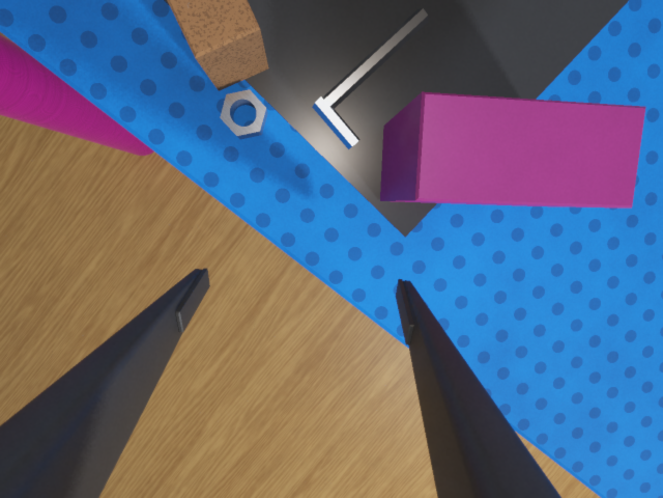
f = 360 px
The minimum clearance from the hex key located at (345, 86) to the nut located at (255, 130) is 18mm.
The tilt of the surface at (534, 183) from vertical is 90 degrees.
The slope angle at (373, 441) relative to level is 0 degrees.
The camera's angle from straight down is 9 degrees.
